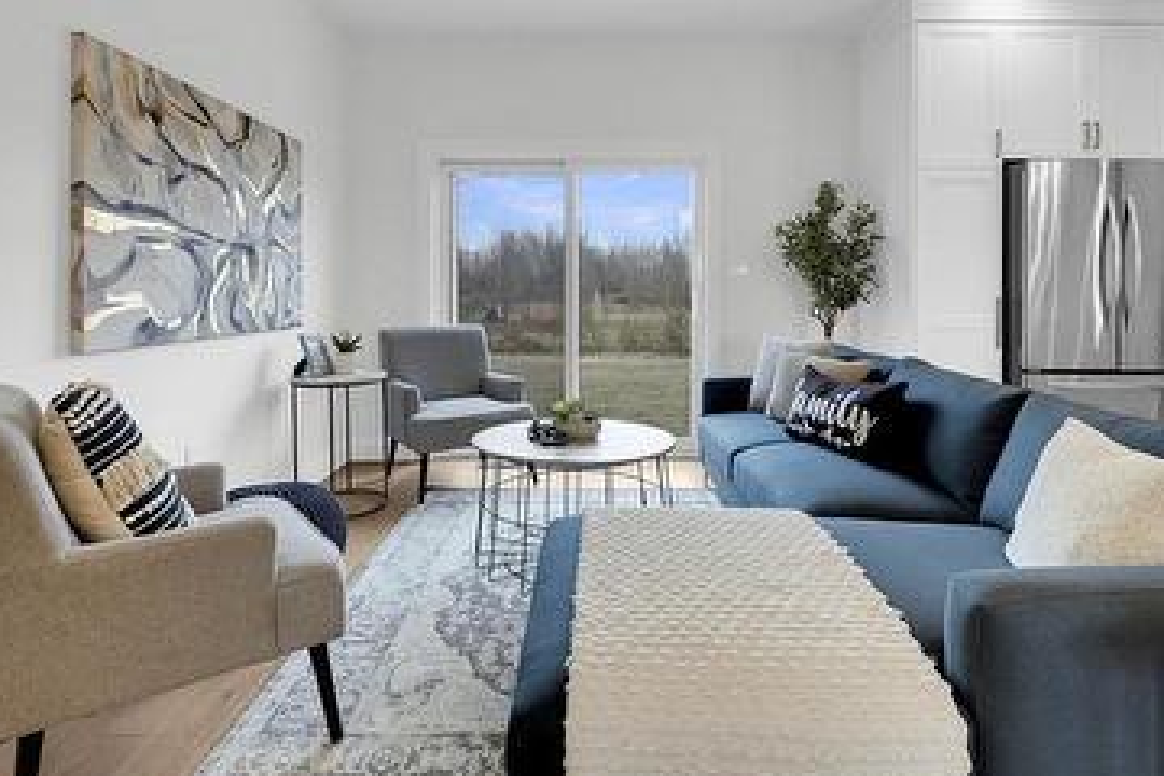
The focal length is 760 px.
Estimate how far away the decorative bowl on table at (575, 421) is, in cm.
290.4
